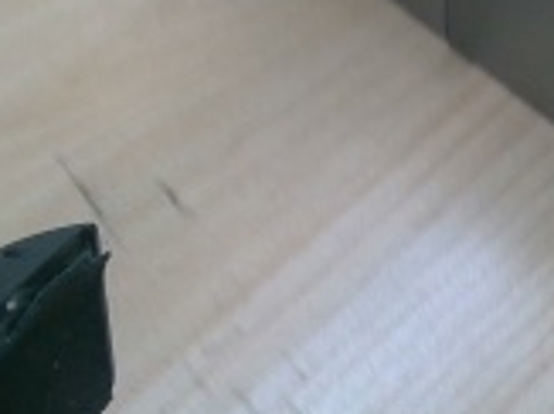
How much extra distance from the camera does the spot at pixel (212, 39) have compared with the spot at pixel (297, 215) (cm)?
That's about 3.7 cm.
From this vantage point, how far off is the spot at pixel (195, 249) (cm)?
22.4 cm.
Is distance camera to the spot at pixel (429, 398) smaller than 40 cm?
Yes.
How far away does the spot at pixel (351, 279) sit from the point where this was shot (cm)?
Its depth is about 21.1 cm.
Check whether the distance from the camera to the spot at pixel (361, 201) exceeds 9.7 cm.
Yes.
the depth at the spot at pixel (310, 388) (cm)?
It's about 19.9 cm away.
